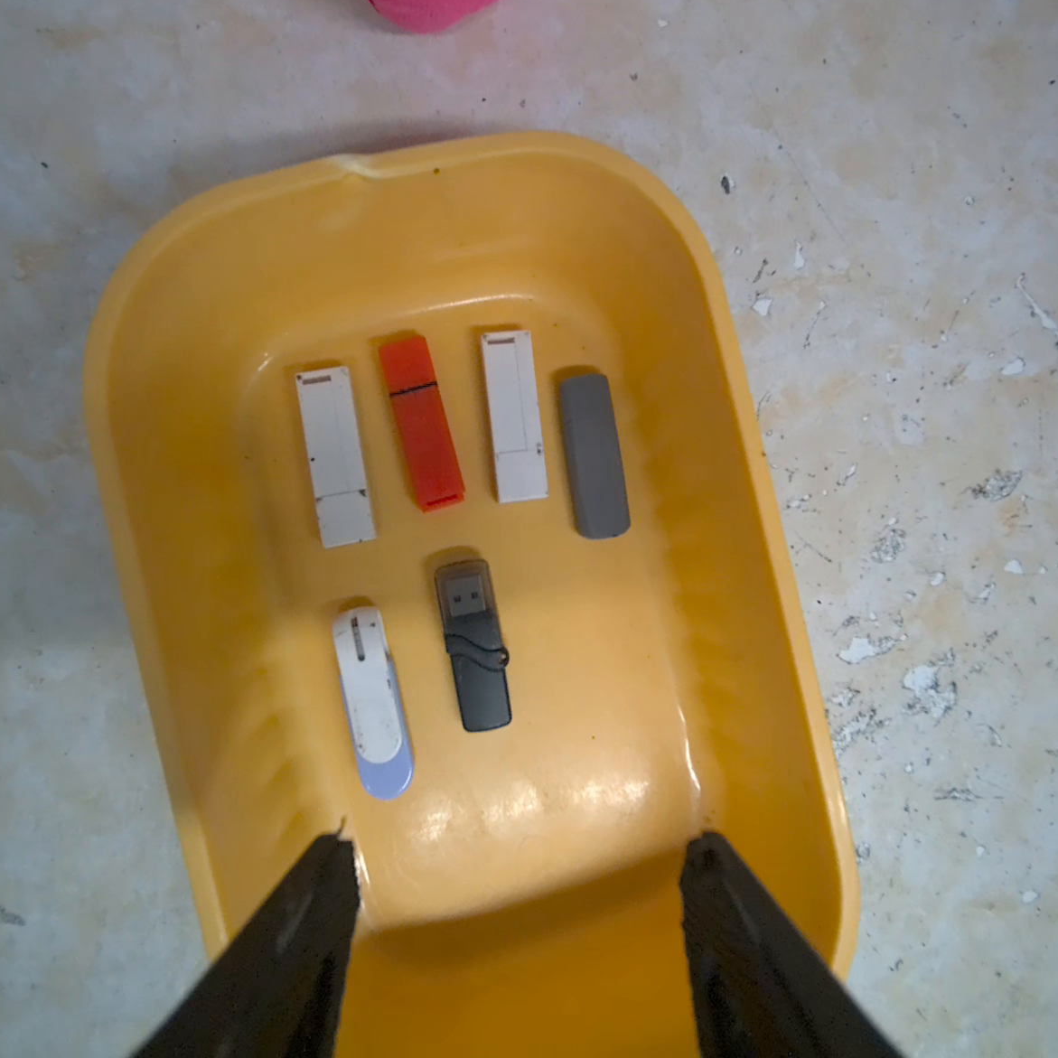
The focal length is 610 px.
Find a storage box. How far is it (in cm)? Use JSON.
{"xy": [536, 217], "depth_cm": 18.1}
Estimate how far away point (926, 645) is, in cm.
23.7
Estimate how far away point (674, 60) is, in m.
0.233
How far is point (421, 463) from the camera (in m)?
0.207
